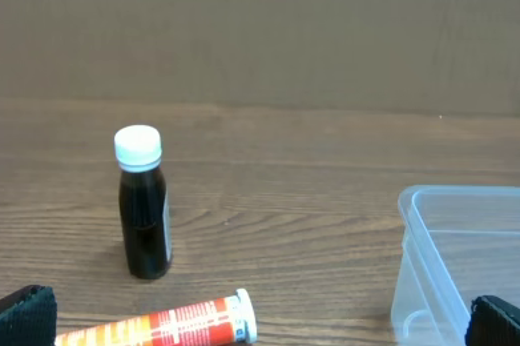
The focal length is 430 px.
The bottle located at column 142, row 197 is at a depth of 29.1 centimetres.
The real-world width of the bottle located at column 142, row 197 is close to 3.1 centimetres.
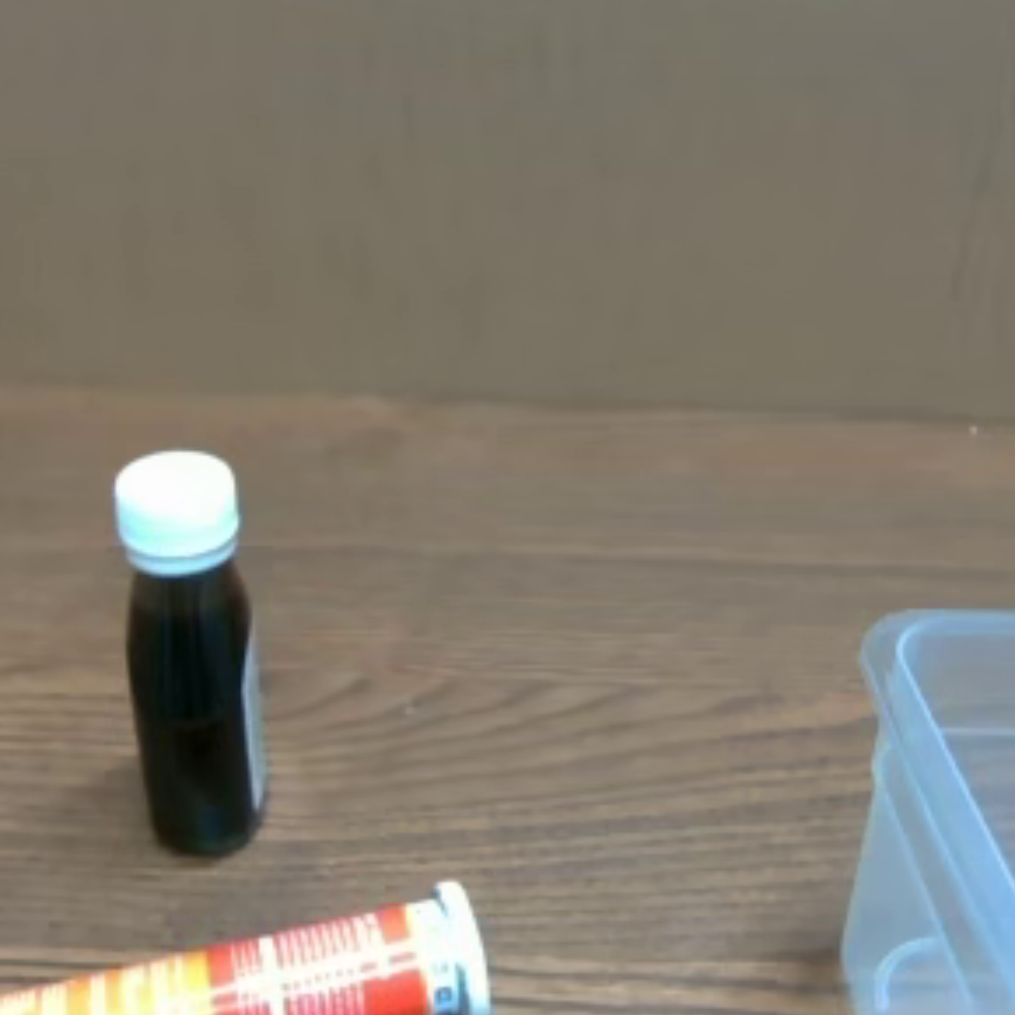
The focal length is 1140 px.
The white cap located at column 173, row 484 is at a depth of 28.5 centimetres.
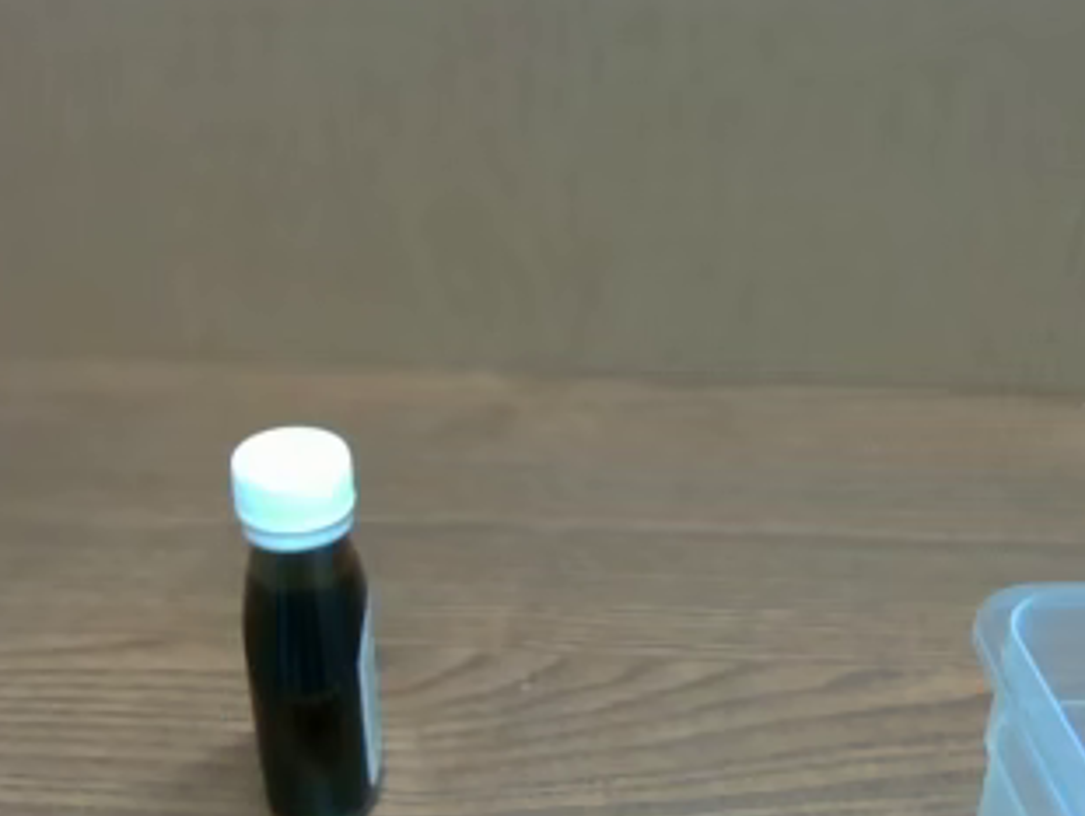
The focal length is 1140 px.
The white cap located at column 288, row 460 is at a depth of 28.4 centimetres.
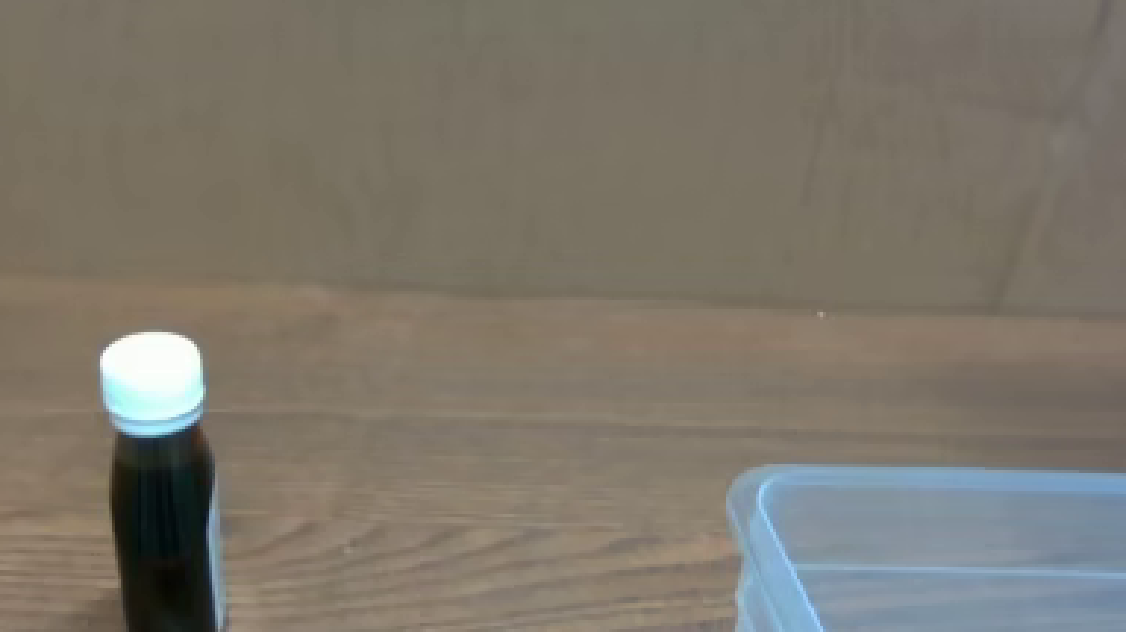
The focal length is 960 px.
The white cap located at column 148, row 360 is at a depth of 28.4 centimetres.
